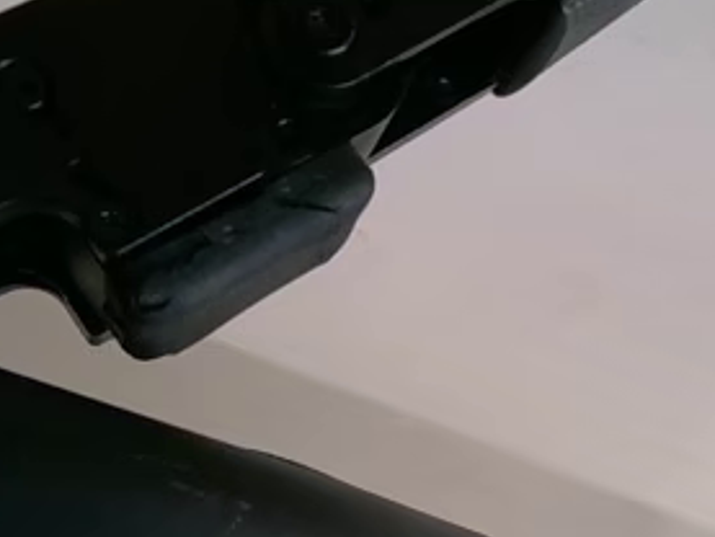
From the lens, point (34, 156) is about 80 millimetres away.
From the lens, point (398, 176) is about 444 millimetres away.
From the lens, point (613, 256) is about 453 millimetres away.
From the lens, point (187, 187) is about 84 millimetres away.
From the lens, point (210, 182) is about 85 millimetres away.
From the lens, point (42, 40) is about 82 millimetres away.
